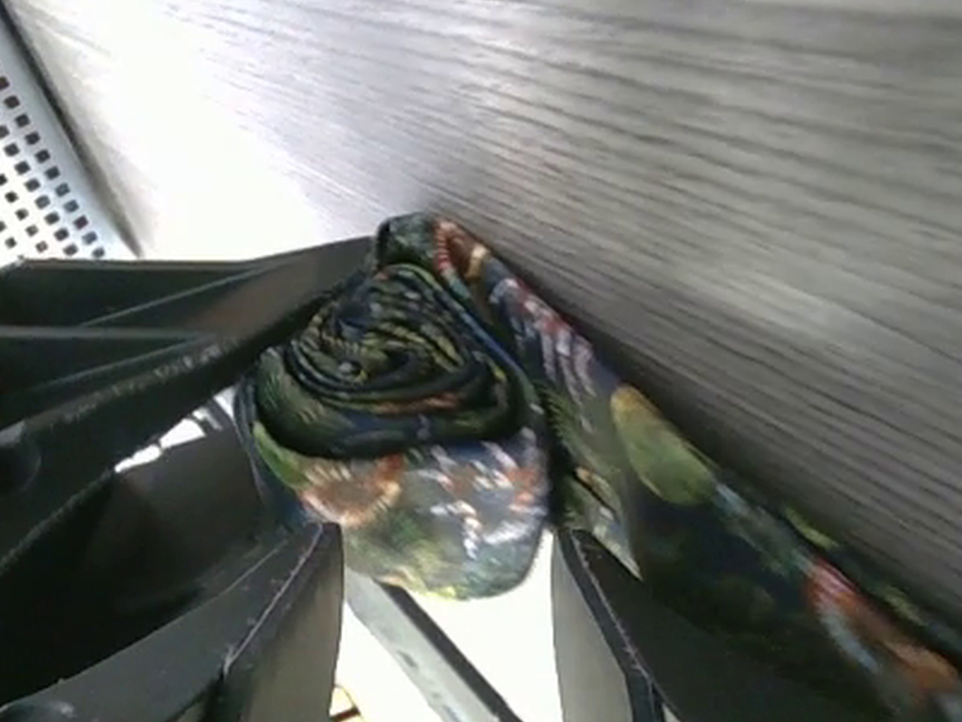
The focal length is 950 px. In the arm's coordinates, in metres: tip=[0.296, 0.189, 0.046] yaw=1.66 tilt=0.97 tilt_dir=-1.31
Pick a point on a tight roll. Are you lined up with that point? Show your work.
Tight roll: pixel (410, 412)
Spot straight below the gripper: (580, 450)
Offset right in the image ~ -0.021 m
Offset up in the image ~ 0.001 m
Image right, in the arm's axes = (cos(yaw), sin(yaw)) = (cos(1.66), sin(1.66)) = (-0.089, 0.996)
Image up, in the arm's axes = (-sin(yaw), cos(yaw)) = (-0.996, -0.089)
Move = offset right * image right + offset up * image up = -0.021 * (-0.089, 0.996) + 0.001 * (-0.996, -0.089) = (0.001, -0.021) m
New position = tip + move = (0.296, 0.189) + (0.001, -0.021) = (0.297, 0.168) m
Length of the move = sqrt(0.001**2 + (-0.021)**2) = 0.021 m
Lined up (within 0.02 m)? 0.021 >= 0.02, so no
